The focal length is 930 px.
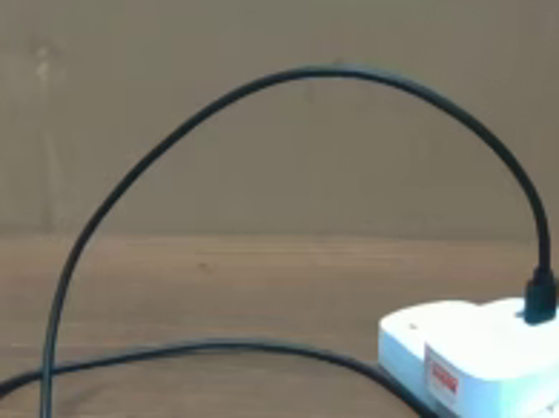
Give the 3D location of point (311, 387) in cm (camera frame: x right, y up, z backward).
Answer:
(1.5, -8.9, -46.0)

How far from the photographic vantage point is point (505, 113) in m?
0.605

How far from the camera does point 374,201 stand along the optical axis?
0.628m

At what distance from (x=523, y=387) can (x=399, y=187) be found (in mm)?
252

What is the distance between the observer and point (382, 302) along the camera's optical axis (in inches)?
21.49

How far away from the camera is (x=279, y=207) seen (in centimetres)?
63.2

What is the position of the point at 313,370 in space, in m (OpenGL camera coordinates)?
(0.017, -0.084, -0.477)

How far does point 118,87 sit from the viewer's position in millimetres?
608

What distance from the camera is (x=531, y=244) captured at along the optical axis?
2.040ft

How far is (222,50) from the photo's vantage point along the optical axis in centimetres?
59.8

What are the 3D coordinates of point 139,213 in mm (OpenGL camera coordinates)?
(-97, -3, -636)

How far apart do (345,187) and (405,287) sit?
93 millimetres

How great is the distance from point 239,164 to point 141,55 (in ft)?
0.312

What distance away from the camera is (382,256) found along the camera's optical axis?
605 millimetres

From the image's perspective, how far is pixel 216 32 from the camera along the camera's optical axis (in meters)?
0.594
